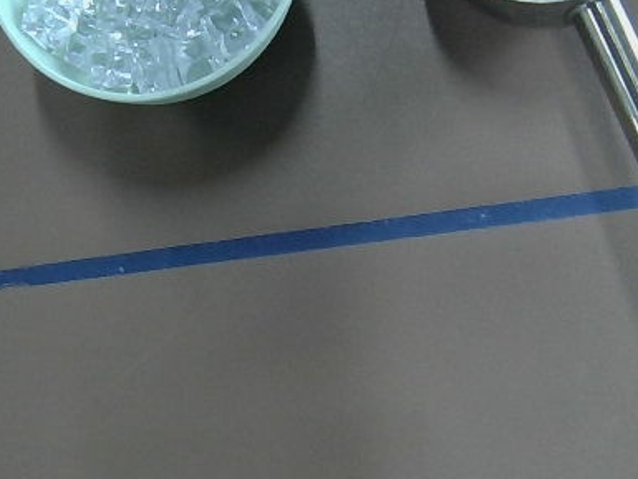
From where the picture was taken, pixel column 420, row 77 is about 36 cm away.
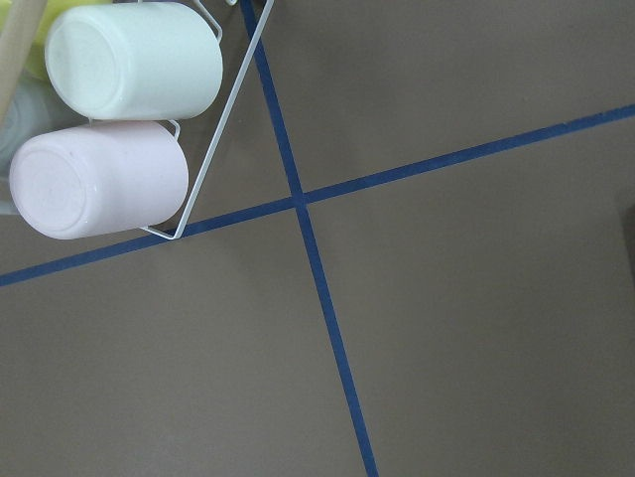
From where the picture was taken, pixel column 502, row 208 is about 40 cm away.
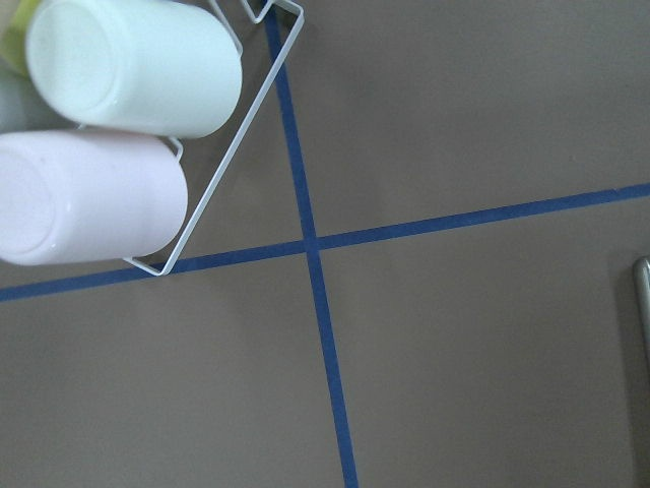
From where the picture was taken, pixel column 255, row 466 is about 35 cm away.
